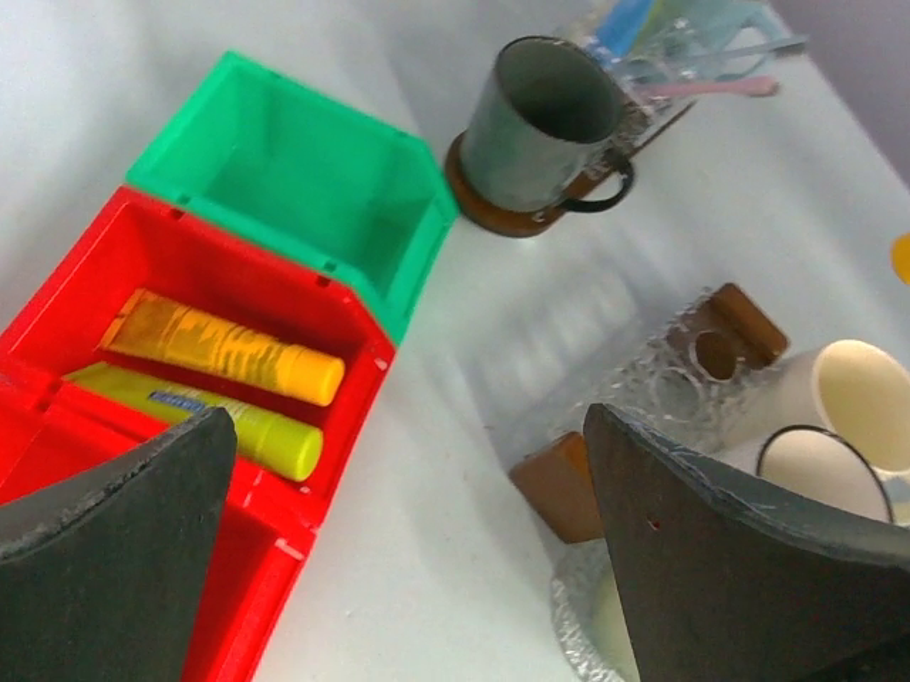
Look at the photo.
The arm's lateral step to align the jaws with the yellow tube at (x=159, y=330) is 6 inches left.
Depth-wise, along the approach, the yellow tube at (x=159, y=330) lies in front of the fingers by 6 inches.
